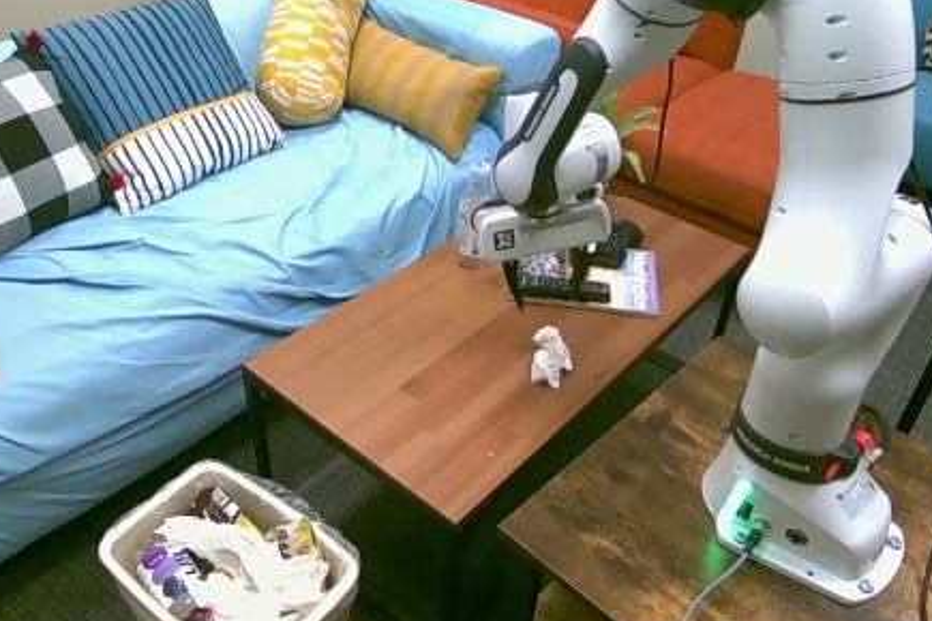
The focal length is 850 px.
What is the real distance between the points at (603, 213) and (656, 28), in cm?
38.7
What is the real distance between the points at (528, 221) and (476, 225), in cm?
7.5
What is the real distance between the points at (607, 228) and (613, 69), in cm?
37.0
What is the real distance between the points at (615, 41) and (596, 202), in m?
0.349
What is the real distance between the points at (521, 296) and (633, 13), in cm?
52.1
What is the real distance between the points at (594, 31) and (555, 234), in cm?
38.4
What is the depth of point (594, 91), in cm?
95.1
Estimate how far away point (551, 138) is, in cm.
100.2
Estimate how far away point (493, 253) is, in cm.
125.7
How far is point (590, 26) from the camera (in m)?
0.941
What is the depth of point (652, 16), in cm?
88.5
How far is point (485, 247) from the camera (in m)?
1.250
